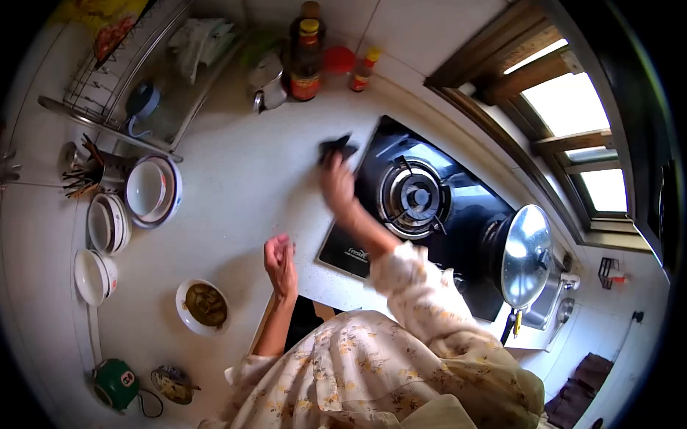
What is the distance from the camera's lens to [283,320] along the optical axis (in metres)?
0.363

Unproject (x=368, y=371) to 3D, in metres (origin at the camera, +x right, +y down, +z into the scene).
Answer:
(0.031, 0.179, 0.214)

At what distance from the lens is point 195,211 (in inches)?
17.92

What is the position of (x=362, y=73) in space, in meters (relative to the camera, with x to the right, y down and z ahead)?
(0.048, -0.334, 0.464)

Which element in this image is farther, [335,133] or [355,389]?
[335,133]

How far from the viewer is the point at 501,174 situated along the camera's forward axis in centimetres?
64.2

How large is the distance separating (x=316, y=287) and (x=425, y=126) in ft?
1.734

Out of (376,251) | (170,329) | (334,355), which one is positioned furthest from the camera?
(170,329)

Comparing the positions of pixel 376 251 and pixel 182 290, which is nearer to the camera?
pixel 376 251

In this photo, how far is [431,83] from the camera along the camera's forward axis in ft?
1.466

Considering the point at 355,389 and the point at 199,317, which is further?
the point at 199,317

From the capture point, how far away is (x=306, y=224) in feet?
1.717

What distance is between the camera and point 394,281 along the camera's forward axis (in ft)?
1.142

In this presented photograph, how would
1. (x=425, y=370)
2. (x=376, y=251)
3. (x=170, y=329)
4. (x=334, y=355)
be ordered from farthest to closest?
(x=170, y=329)
(x=376, y=251)
(x=334, y=355)
(x=425, y=370)

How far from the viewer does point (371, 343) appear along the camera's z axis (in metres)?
0.261

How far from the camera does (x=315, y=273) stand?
21.01 inches

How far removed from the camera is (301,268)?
52.7cm

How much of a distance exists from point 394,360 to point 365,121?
1.732 feet

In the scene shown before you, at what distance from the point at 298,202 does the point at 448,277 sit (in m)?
0.356

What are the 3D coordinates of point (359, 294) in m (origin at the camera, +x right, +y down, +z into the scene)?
(0.044, 0.205, 0.562)

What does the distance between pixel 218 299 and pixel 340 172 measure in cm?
41.3

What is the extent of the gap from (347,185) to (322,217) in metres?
0.109

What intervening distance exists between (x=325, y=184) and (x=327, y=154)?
0.093m
